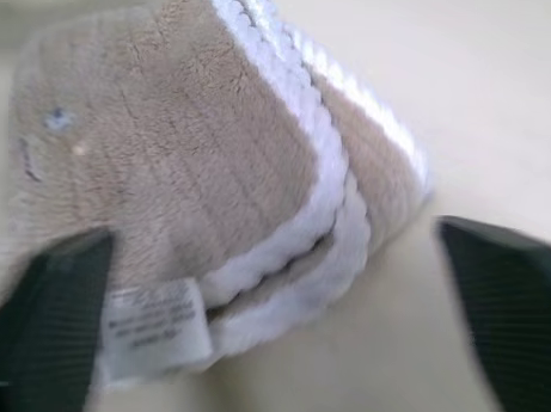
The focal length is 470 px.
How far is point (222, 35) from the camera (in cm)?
16.4
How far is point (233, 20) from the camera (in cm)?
16.6
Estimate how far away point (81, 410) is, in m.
0.077
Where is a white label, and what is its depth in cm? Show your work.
Pixel: (157, 337)
Edges: (145, 286), (160, 376)
Span in pixels = √((160 - 145)² + (376 - 286)²) = 91 px
Physical span ≈ 2.2 cm
Distance from the camera = focal length × physical span / span in pixels = 470 × 2.2 / 91 = 11.4 cm
